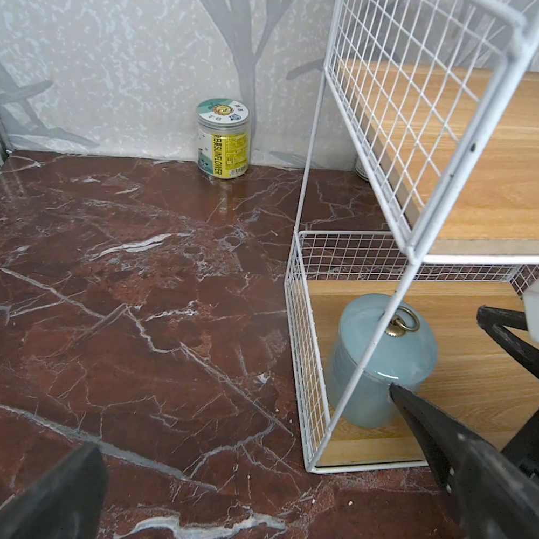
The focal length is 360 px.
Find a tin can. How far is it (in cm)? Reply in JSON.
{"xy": [223, 116], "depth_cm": 52.5}
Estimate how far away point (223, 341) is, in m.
0.382
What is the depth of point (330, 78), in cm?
26.0
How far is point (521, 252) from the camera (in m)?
0.153
